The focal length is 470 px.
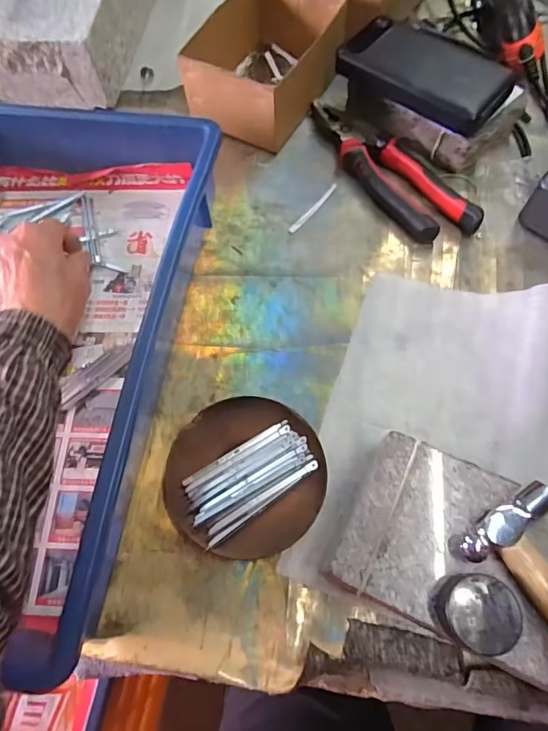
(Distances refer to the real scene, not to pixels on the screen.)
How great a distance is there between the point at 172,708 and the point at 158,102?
903mm

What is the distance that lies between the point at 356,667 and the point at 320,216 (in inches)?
14.74

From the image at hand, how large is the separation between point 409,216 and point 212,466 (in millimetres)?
283

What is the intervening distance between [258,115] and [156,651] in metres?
0.46

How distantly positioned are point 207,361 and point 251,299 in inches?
2.77

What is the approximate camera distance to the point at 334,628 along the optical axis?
316 millimetres

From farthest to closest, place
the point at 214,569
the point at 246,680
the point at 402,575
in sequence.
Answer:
the point at 214,569, the point at 246,680, the point at 402,575

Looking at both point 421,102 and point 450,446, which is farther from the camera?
point 421,102

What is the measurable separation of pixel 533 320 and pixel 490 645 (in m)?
0.24

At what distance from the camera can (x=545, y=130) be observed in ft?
1.60

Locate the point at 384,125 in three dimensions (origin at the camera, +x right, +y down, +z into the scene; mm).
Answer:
(115, -248, 485)

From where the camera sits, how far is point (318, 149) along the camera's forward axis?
492mm

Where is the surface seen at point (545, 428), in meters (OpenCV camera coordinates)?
(0.204, 0.047, 0.353)

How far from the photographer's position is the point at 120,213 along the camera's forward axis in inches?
18.21

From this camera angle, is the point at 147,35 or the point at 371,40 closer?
the point at 371,40

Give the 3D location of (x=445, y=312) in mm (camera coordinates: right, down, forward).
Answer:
(146, -45, 399)

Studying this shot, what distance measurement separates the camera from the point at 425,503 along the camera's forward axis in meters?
0.29

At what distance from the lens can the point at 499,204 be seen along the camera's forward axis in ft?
1.47

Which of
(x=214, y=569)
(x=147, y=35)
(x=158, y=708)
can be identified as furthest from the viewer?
(x=158, y=708)

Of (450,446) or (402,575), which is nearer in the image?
(402,575)

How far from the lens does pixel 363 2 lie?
489 millimetres

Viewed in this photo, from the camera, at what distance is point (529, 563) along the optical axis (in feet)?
0.85

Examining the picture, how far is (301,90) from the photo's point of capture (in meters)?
0.47
